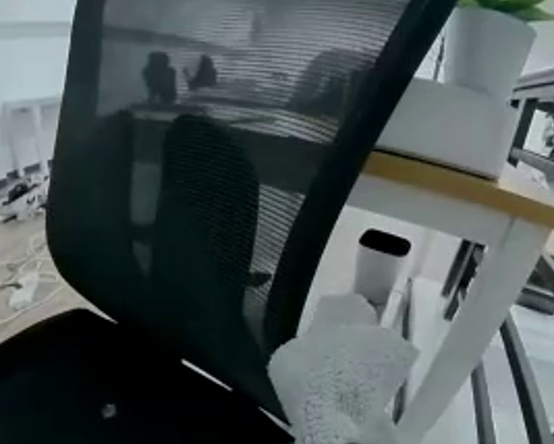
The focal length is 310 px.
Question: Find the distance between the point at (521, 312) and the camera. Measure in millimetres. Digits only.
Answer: 1099

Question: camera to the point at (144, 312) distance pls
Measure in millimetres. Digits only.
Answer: 371

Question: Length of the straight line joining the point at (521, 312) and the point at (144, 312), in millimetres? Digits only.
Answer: 1476

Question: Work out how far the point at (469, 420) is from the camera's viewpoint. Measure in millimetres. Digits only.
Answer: 532

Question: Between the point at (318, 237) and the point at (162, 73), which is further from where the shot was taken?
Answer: point at (162, 73)

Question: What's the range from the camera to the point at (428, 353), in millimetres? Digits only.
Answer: 905

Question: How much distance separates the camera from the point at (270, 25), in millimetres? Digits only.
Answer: 260

